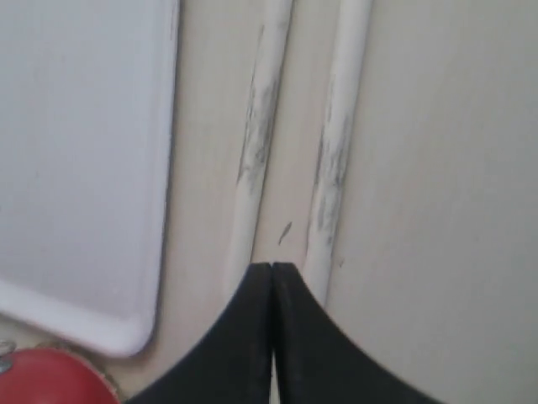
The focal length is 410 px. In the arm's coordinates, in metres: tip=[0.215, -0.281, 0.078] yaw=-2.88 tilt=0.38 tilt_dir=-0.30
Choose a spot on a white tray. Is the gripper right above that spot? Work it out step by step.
White tray: at (88, 66)
Going straight down, the gripper lands at: (329, 218)
Gap right in the picture ≈ -0.144 m
Gap up in the picture ≈ 0.078 m
Picture right, in the arm's axes = (cos(yaw), sin(yaw)) = (cos(-2.88), sin(-2.88)) = (-0.966, -0.259)
Picture up, in the arm's axes = (-sin(yaw), cos(yaw)) = (0.259, -0.966)
Move = gap right * picture right + gap up * picture up = -0.144 * (-0.966, -0.259) + 0.078 * (0.259, -0.966) = (0.159, -0.038) m
Target = tip + move = (0.215, -0.281) + (0.159, -0.038) = (0.374, -0.319) m
Length of the move = sqrt(0.159^2 + (-0.038)^2) = 0.163 m
Lined up (within 0.02 m)? 0.163 >= 0.02, so no
